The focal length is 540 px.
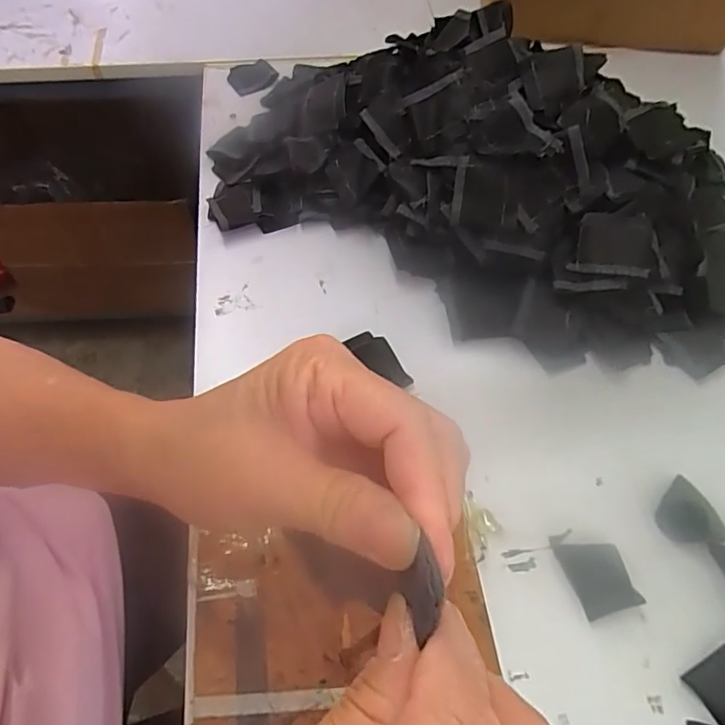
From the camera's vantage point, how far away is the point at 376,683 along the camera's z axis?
0.471 feet

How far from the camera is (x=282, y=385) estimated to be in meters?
0.169

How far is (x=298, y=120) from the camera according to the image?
1.703 feet

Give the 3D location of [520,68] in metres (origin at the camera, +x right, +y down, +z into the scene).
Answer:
(0.122, -0.238, 0.428)

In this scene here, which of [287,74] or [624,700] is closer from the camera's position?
[624,700]

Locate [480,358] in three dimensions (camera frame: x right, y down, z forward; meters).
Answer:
(0.091, -0.008, 0.463)

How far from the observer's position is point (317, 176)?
48.5 cm

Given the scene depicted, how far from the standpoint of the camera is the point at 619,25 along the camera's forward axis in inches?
26.17

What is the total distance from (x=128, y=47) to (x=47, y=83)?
114 mm

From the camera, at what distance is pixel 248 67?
605 mm

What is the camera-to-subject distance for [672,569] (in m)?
0.397

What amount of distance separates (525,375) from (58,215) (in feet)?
2.685

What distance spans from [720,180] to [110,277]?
38.22 inches

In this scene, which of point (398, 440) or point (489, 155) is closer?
point (398, 440)

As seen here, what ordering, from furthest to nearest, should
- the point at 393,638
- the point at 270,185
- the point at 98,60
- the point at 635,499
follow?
1. the point at 98,60
2. the point at 270,185
3. the point at 635,499
4. the point at 393,638

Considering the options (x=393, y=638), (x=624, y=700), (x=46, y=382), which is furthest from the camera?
(x=624, y=700)

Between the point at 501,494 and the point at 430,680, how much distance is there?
0.287m

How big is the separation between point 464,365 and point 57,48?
24.96 inches

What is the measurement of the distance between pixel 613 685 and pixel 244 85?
0.630m

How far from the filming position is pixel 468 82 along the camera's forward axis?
0.423 m

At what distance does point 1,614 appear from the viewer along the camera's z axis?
0.255m

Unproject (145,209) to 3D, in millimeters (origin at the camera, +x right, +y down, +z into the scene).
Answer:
(-377, -267, 856)

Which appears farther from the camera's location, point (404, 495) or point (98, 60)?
point (98, 60)
